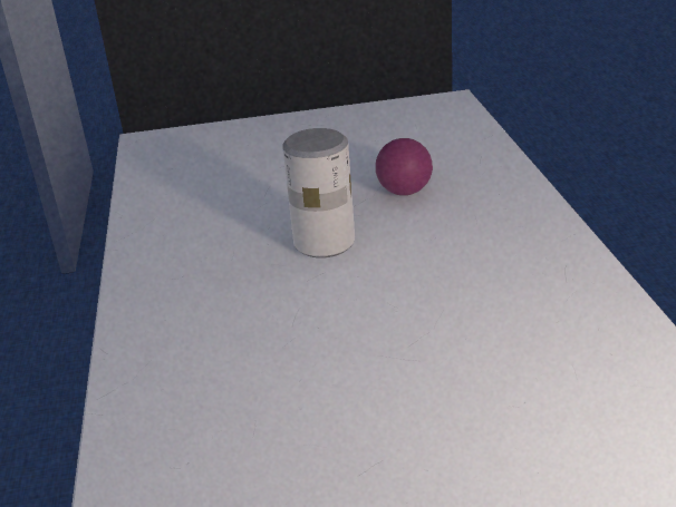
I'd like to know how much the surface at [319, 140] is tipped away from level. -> 0°
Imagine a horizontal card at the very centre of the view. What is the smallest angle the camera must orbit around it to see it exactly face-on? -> 58°
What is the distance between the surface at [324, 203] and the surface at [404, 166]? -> 14.1 cm
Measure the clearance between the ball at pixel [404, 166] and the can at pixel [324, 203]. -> 7.6 cm
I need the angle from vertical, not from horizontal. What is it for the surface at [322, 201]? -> 0°
